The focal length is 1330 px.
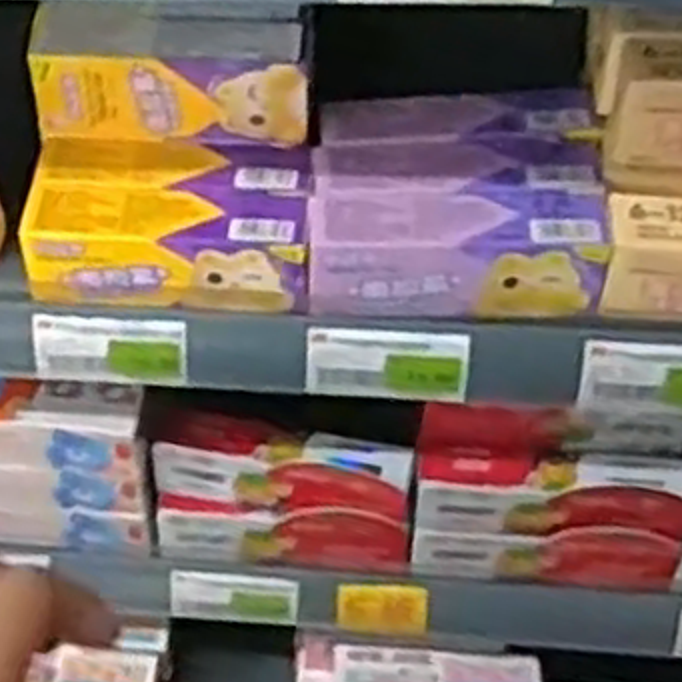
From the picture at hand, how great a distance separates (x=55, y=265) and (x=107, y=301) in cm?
3.2

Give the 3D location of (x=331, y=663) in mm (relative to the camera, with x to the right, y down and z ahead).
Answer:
(-9, 227, 966)

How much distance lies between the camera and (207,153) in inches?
26.76

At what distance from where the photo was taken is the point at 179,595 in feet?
2.917

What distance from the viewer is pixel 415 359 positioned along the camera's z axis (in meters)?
0.691

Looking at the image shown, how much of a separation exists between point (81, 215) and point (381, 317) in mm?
159

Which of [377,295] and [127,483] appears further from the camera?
[127,483]

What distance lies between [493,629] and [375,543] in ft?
0.524

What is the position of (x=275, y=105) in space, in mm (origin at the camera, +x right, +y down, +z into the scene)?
(-33, -119, 667)

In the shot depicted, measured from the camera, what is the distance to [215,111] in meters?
0.671

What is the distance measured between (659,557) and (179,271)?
1.206 feet

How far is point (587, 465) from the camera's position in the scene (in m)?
0.820

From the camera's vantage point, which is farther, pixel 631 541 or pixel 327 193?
pixel 631 541

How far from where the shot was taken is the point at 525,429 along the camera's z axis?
2.673 feet

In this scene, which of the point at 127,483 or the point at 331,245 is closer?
the point at 331,245

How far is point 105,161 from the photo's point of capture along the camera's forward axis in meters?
0.677

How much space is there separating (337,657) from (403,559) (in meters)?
0.149

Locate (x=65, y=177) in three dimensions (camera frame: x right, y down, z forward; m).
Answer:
(-0.141, -0.084, 0.668)

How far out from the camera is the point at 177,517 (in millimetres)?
842

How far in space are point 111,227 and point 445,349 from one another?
0.589 ft

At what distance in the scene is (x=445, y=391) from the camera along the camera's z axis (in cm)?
70.4
